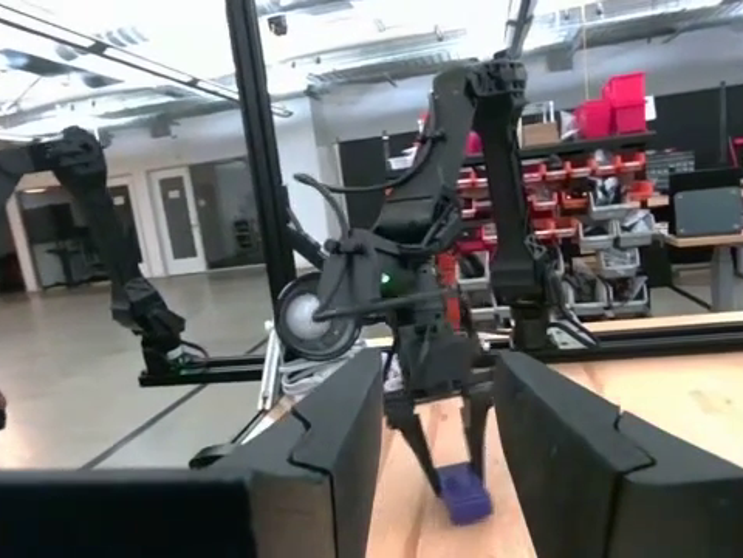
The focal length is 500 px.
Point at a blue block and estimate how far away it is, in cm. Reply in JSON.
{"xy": [466, 498], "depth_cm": 40.5}
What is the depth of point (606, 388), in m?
0.610
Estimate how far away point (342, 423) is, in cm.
7.0
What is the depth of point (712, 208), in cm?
201.2
